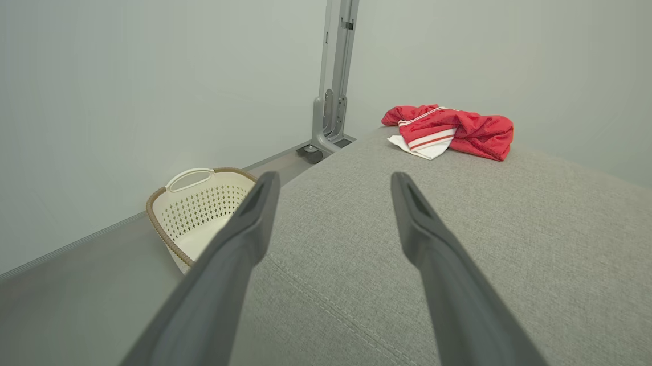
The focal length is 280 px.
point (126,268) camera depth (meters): 0.545
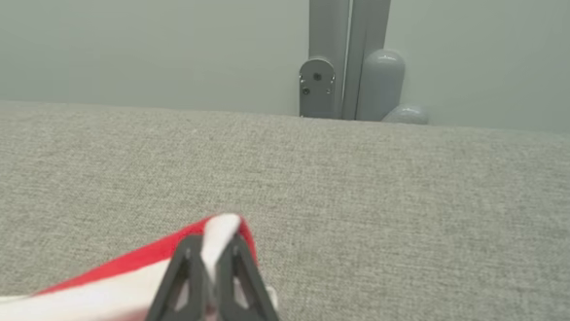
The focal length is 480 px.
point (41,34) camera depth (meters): 0.481
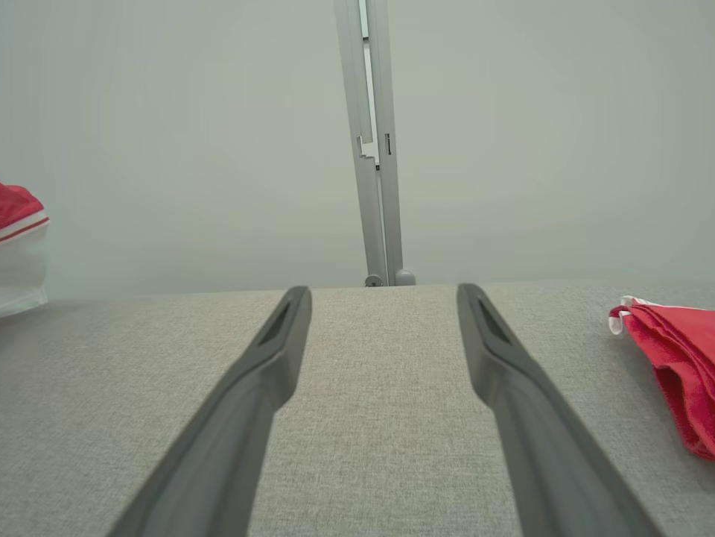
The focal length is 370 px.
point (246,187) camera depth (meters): 0.648
